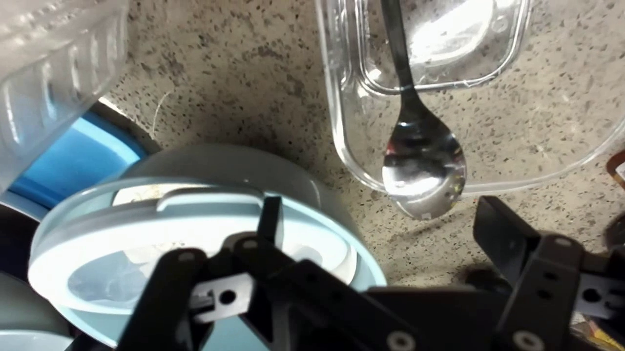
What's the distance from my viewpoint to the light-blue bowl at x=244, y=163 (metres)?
0.196
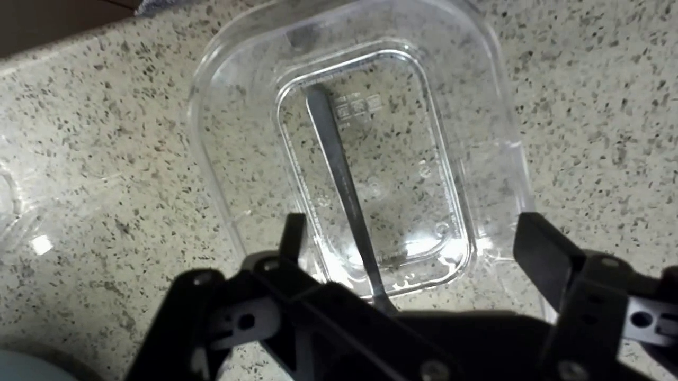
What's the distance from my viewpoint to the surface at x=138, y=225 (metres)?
0.261
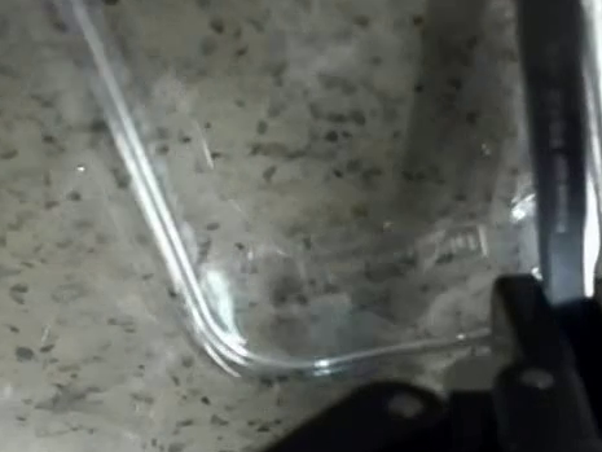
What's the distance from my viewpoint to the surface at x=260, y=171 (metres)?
0.201
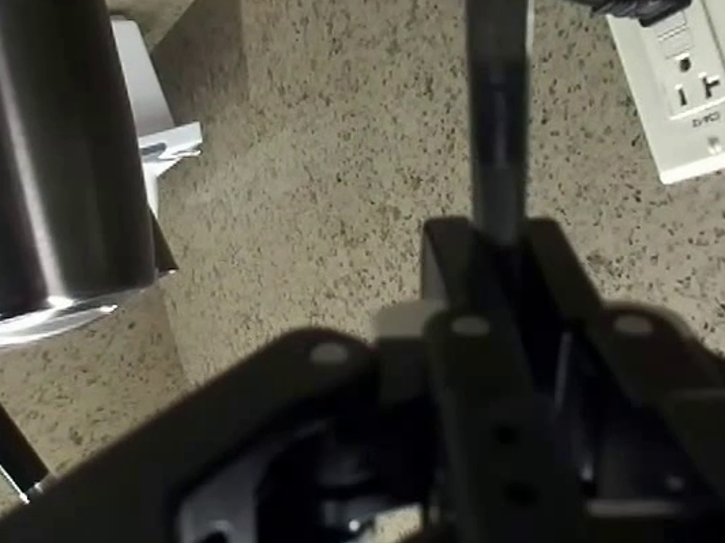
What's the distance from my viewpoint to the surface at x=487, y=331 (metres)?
0.129
